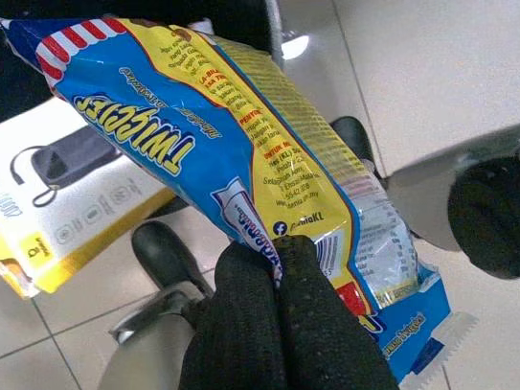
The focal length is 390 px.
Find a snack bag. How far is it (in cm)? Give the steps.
Position in the image: (198, 105)
Opposite edges: (96, 19), (445, 318)
Span in the image = sqrt((445 - 96)^2 + (318 - 19)^2) = 460 px
True span: about 14.4 cm
Depth = focal length * true span / span in the image = 390 * 14.4 / 460 = 12.2 cm
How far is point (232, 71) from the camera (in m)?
0.127
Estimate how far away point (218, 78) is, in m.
0.121
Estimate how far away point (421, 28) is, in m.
0.580
